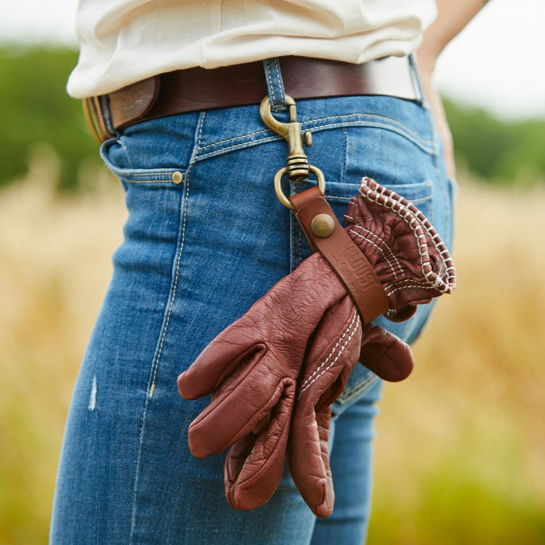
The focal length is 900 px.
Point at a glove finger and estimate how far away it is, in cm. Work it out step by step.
Position in the image: (259, 459)
Edge pixels: (235, 508), (294, 384)
Size in the image = sqrt((294 - 235)**2 + (508 - 384)**2) = 137 px
Physical size ~ 8.9 cm
Distance = focal length * physical size / size in the image = 900 * 8.9 / 137 = 58.5 cm
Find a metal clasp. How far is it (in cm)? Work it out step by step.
Position in the image: (295, 148)
Edge pixels: (268, 97), (292, 207)
Size in the image = sqrt((292 - 268)**2 + (207 - 97)**2) = 113 px
Physical size ~ 7.7 cm
Distance = focal length * physical size / size in the image = 900 * 7.7 / 113 = 61.3 cm
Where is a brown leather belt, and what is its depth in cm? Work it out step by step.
Position in the image: (247, 89)
Edge pixels: (86, 106), (410, 70)
Size in the image = sqrt((410 - 86)**2 + (106 - 70)**2) = 326 px
Physical size ~ 23.0 cm
Distance = focal length * physical size / size in the image = 900 * 23.0 / 326 = 63.5 cm
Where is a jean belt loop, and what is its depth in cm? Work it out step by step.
Position in the image: (275, 84)
Edge pixels: (270, 58), (280, 111)
Size in the image = sqrt((280 - 270)**2 + (111 - 58)**2) = 54 px
Physical size ~ 3.7 cm
Distance = focal length * physical size / size in the image = 900 * 3.7 / 54 = 61.7 cm
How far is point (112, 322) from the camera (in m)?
0.634
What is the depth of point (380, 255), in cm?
62.0
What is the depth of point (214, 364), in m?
0.577
